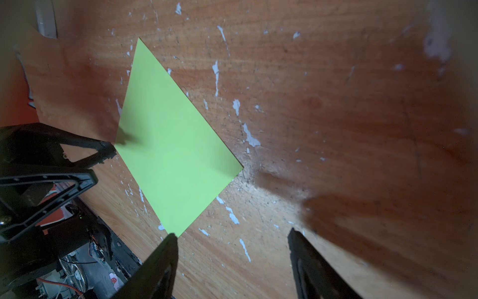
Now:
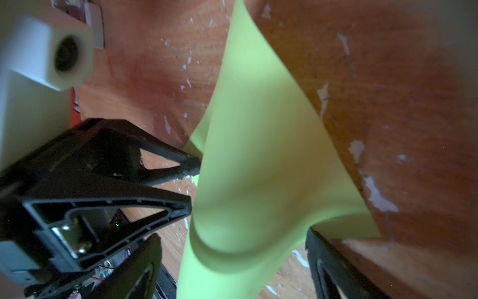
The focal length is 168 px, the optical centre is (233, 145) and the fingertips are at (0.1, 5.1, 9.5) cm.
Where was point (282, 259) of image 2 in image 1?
[206, 201]
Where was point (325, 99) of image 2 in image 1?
[217, 72]
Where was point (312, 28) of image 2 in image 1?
[204, 21]
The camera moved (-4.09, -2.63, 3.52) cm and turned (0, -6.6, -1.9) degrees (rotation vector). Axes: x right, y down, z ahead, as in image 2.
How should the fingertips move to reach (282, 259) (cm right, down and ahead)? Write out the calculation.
Same point in image 1: (206, 201)
Lens distortion: small
Corrected for the turn = (206, 201) rotated by (0, 6.6, 1.9) degrees = (224, 200)
Disparity in y = 200 − 259 = -59 px
Pixels from centre = 200 − 145 = 55 px
Depth = (focal length × move down − pixels from centre × move ahead) / disparity = (168 × (-2.63) − 55 × 3.52) / (-59) = (-441.84 − 193.6) / (-59) = -635.44 / (-59) = 10.8 cm
Right of the camera ≈ 3.2 cm
Down from the camera ≈ 6.8 cm
Offset = (right, down, depth) − fingertips = (3.2, 6.8, 10.8) − (0.1, 5.1, 9.5) = (3.1, 1.7, 1.3) cm
Would closing now pinch that exact spot? no
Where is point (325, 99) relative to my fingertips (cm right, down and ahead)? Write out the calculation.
Same point in image 1: (217, 72)
Lens distortion: small
Corrected for the turn = (217, 72) rotated by (0, 6.6, 1.9) degrees = (239, 72)
Disparity in x = 239 − 325 = -86 px
Pixels from centre = 239 − 233 = 6 px
Depth = (focal length × move right − pixels from centre × move ahead) / disparity = (168 × (-4.09) − 6 × 3.52) / (-86) = (-687.12 − 21.12) / (-86) = -708.24 / (-86) = 8.2 cm
Right of the camera ≈ 4.5 cm
Down from the camera ≈ -2.1 cm
Offset = (right, down, depth) − fingertips = (4.5, -2.1, 8.2) − (0.1, 5.1, 9.5) = (4.4, -7.2, -1.3) cm
Would closing now pinch that exact spot? no
